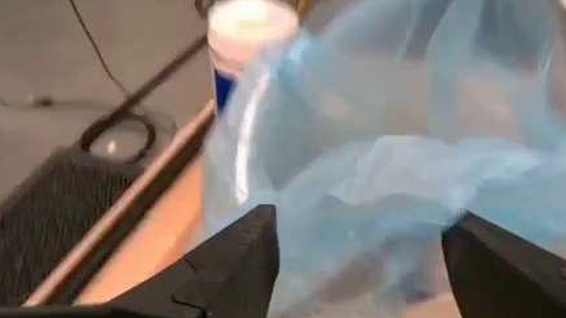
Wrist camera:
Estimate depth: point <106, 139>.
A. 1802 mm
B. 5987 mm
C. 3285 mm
A.
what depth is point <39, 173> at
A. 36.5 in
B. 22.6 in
A.
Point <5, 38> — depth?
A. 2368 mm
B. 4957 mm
A.
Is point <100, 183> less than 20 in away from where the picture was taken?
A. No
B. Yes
A.
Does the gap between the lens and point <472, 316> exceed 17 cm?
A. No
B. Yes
A.
